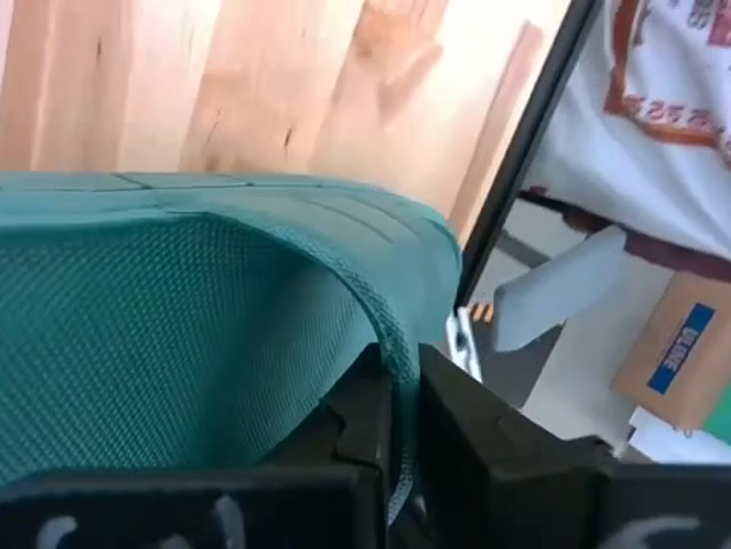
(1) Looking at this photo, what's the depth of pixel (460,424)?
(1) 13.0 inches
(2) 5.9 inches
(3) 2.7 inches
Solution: 3
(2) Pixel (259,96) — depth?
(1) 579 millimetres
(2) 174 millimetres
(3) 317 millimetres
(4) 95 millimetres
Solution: 2
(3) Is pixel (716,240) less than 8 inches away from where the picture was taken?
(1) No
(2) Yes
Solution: 1
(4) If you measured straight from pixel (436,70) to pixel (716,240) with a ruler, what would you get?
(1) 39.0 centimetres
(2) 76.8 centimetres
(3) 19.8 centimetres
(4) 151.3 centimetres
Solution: 1
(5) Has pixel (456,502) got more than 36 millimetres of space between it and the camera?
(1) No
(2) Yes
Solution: 2
